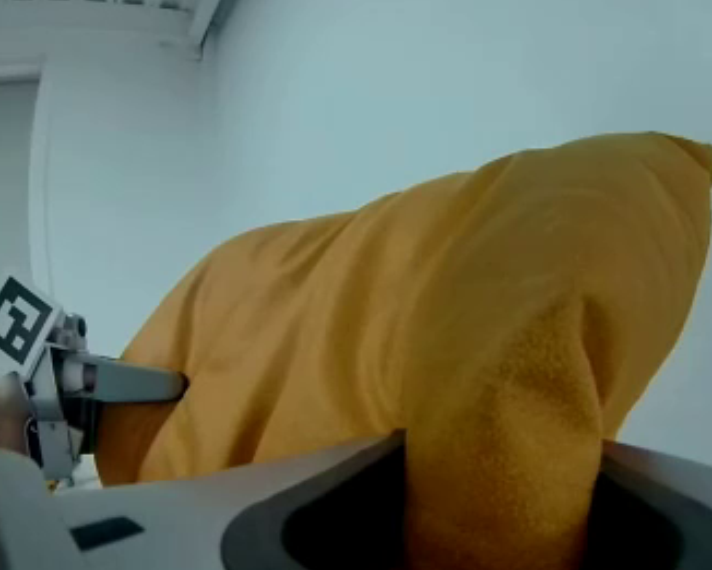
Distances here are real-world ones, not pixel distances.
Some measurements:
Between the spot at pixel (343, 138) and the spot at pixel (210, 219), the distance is 1076 millimeters.
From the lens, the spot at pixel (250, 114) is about 1307 millimeters away.
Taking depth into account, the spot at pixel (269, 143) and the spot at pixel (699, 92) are 1189 millimeters apart.
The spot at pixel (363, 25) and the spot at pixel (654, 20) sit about 644 millimeters from each other.
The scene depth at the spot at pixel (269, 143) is 1141 millimeters.
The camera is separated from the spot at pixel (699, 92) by 205 millimeters.
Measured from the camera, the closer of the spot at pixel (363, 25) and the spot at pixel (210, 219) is the spot at pixel (363, 25).
